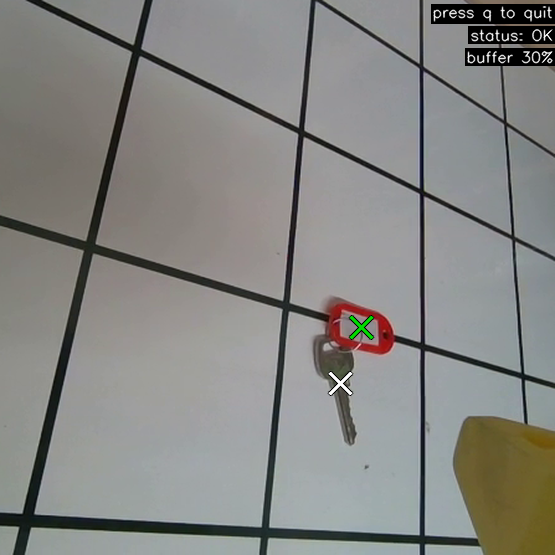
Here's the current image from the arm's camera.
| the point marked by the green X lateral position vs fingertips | right 8.0 cm |
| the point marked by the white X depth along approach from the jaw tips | 12.5 cm |
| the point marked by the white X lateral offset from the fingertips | right 6.5 cm |
